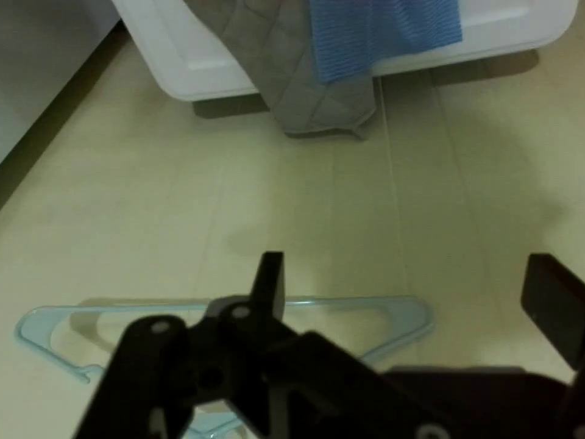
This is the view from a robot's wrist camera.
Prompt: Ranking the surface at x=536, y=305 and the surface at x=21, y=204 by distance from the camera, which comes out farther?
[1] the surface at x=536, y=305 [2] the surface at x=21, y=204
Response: [2]

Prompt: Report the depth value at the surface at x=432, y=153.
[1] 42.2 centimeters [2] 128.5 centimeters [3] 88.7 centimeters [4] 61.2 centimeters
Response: [4]

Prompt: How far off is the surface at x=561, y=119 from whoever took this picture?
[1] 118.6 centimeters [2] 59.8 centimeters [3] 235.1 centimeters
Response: [2]

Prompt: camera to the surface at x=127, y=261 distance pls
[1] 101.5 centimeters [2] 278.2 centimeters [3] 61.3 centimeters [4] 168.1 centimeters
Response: [3]

